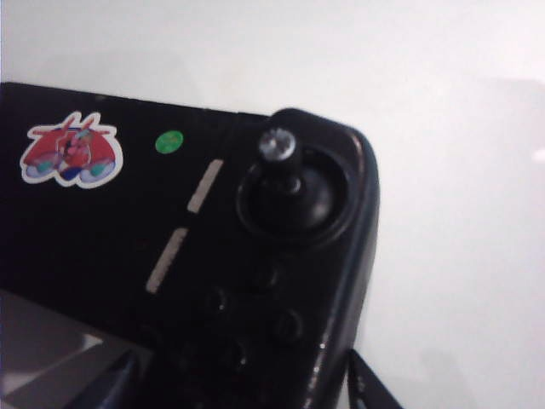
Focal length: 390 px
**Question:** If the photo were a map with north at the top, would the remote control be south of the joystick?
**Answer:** yes

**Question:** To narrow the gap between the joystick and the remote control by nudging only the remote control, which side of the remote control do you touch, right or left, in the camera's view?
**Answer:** left

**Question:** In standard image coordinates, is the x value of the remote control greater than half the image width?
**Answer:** no

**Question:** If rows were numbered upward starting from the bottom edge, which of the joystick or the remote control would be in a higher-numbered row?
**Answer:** the joystick

